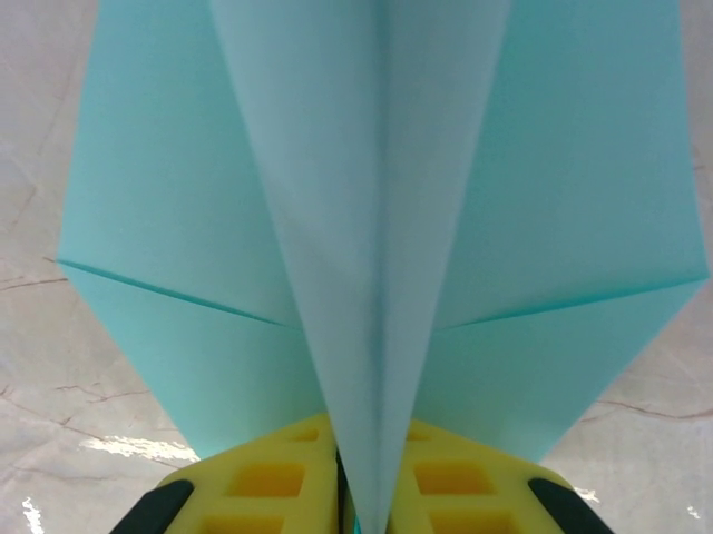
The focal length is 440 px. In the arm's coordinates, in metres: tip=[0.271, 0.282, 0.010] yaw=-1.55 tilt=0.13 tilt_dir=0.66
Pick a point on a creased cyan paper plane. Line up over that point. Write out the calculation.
Creased cyan paper plane: pixel (379, 223)
Going straight down, the gripper lands at: (358, 432)
Gap right in the image ~ 0.004 m
Gap up in the image ~ 0.047 m
Image right, in the arm's axes = (cos(yaw), sin(yaw)) = (cos(-1.55), sin(-1.55)) = (0.021, -1.000)
Image up, in the arm's axes = (-sin(yaw), cos(yaw)) = (1.000, 0.021)
Move = gap right * image right + gap up * image up = 0.004 * (0.021, -1.000) + 0.047 * (1.000, 0.021) = (0.047, -0.003) m
Target = tip + move = (0.271, 0.282) + (0.047, -0.003) = (0.318, 0.279) m
Distance to move = sqrt(0.047**2 + (-0.003)**2) = 0.047 m
Lined up before the move (within 0.02 m)? 0.047 >= 0.02, so no
